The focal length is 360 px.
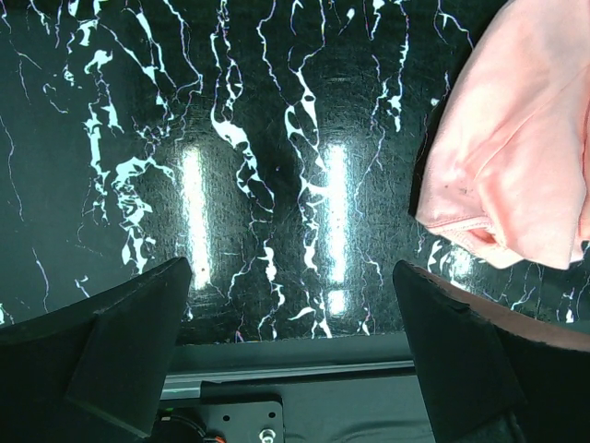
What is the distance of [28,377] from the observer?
0.06m

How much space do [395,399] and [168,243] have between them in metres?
0.25

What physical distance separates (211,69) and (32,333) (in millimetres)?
229

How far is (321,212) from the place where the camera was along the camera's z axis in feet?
0.94

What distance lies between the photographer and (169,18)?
0.25 meters

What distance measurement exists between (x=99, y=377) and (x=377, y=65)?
26.2 centimetres

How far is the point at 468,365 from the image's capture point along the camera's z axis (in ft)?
0.29

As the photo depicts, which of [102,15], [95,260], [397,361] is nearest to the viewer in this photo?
[102,15]

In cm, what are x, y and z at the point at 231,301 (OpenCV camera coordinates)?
(-5.4, 6.4, 30.0)

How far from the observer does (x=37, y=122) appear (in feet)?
0.84

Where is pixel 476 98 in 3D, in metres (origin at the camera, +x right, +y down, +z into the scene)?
(0.130, -0.091, 0.258)

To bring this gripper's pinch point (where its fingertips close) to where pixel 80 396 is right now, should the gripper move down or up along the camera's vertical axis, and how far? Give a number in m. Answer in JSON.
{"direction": "down", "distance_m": 0.017}

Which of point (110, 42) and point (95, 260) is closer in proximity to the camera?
point (110, 42)

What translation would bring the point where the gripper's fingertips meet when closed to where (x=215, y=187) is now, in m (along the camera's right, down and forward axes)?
(-0.061, -0.048, 0.128)

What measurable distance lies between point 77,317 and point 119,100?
0.22 m

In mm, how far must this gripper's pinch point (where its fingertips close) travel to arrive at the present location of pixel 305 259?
148

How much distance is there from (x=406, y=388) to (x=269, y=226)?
198 millimetres

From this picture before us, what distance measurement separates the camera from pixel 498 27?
247 mm

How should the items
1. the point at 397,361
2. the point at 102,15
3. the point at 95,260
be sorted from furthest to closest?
the point at 397,361
the point at 95,260
the point at 102,15

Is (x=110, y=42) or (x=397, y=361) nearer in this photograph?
(x=110, y=42)

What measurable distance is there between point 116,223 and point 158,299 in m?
0.19

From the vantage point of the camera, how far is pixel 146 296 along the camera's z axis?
0.11 m

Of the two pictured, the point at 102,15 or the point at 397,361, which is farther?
the point at 397,361

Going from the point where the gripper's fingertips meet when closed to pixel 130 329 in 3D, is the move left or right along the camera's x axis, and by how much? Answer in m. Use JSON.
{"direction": "left", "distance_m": 0.044}

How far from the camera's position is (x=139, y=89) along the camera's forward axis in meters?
0.26

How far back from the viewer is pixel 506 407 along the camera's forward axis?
72 millimetres

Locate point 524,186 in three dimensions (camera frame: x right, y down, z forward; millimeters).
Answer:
(168, -28, 262)
